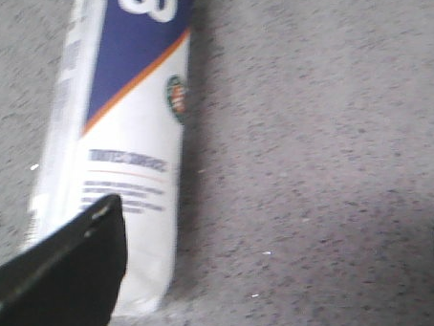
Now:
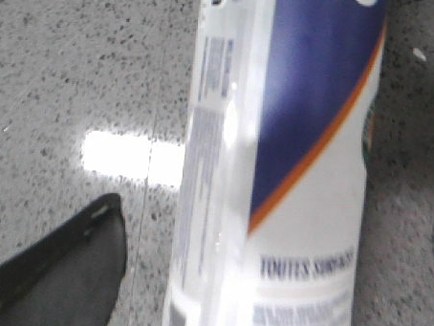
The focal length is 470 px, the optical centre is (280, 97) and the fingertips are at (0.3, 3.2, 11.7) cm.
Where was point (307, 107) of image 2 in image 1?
[122, 66]
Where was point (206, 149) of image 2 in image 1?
[60, 102]
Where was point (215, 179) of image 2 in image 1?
[62, 111]
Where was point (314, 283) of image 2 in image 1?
[129, 168]
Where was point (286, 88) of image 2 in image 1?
[108, 57]
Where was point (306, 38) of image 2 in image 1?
[120, 32]
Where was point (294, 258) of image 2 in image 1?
[114, 150]
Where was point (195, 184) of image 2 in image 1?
[51, 124]
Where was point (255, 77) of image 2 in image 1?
[89, 53]
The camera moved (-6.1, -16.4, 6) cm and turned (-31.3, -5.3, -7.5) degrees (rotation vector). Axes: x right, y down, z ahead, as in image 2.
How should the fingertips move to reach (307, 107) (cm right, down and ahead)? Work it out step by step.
Same point in image 1: (122, 66)
Lens distortion: small
With the camera's turn undone = (122, 66) rotated by (31.3, 5.3, 7.5) degrees = (166, -251)
Parallax in y = -251 - 107 = -358 px
Pixels from centre = -251 - 97 = -348 px
Depth = (focal length × move down - pixels from centre × move ahead) / parallax = (470 × (-16.4) - (-348) × 6) / (-358) = (-7708 - (-2088)) / (-358) = -5620 / (-358) = 15.7 cm
Right of the camera = (x - centre x) × depth / focal length = (307 - 280) × 15.7 / 470 = 0.9 cm
Down from the camera = (y - centre y) × depth / focal length = (107 - 97) × 15.7 / 470 = 0.3 cm
From the fingertips = (right, down, depth) - fingertips = (0.9, 0.3, 15.7) - (0.3, 3.2, 11.7) = (0.6, -2.9, 4.0) cm
If I closed now, would that point be between the fingertips? no
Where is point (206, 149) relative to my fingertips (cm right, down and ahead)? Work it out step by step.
Same point in image 1: (60, 102)
Lens distortion: small
With the camera's turn undone = (60, 102) rotated by (31.3, 5.3, 7.5) degrees = (98, -208)
Parallax in y = -208 - 149 = -357 px
Pixels from centre = -208 - 97 = -305 px
Depth = (focal length × move down - pixels from centre × move ahead) / parallax = (470 × (-16.4) - (-305) × 6) / (-357) = (-7708 - (-1830)) / (-357) = -5878 / (-357) = 16.5 cm
Right of the camera = (x - centre x) × depth / focal length = (206 - 280) × 16.5 / 470 = -2.6 cm
Down from the camera = (y - centre y) × depth / focal length = (149 - 97) × 16.5 / 470 = 1.8 cm
From the fingertips = (right, down, depth) - fingertips = (-2.6, 1.8, 16.5) - (0.3, 3.2, 11.7) = (-2.9, -1.4, 4.8) cm
If I closed now, would that point be between the fingertips? no
